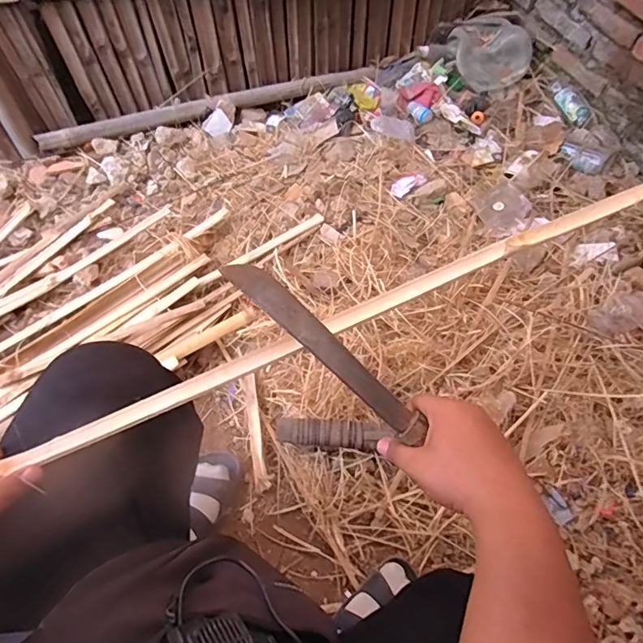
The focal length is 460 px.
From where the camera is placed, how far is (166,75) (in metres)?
1.18

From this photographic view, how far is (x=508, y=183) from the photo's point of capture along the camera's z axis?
1136 mm

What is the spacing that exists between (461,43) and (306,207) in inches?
28.13

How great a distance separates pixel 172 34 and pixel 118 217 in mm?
468

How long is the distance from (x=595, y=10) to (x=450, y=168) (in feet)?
1.81

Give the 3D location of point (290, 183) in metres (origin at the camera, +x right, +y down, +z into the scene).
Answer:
(-0.079, -0.349, 1.171)

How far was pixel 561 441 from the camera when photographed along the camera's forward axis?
2.644 feet

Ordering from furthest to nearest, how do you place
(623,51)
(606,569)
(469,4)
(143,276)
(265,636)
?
(469,4), (623,51), (143,276), (606,569), (265,636)

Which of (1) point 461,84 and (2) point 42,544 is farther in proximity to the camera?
(1) point 461,84

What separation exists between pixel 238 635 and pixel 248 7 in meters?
1.31

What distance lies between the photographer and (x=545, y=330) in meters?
0.90

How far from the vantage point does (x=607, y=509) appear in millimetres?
760

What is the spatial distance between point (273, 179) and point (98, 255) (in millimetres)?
456

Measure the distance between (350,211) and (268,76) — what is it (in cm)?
52.6

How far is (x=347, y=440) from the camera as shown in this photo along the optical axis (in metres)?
0.81

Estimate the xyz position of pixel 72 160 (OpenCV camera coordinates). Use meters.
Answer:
(-0.619, -0.401, 1.149)

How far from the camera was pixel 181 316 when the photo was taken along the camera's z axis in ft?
3.07

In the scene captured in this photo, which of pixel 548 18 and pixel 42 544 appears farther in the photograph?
pixel 548 18

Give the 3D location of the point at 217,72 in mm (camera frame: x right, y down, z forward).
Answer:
(-278, -664, 1233)

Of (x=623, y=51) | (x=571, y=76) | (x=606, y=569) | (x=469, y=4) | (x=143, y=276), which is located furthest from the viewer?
(x=469, y=4)

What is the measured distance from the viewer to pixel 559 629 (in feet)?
0.94

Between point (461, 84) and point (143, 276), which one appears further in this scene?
point (461, 84)

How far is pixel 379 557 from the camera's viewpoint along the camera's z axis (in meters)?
0.76
